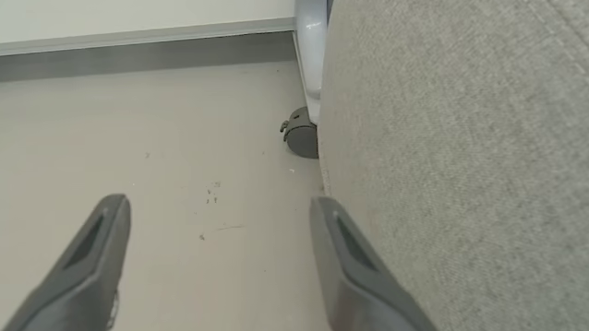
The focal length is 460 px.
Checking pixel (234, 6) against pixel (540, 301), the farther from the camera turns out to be pixel (234, 6).
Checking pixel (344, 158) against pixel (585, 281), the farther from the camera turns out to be pixel (344, 158).
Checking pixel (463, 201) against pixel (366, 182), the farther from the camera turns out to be pixel (366, 182).
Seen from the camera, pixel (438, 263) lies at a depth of 16.7cm.
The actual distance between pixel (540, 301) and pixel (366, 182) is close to 12.4cm.
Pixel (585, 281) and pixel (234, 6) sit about 60.7cm from each other.
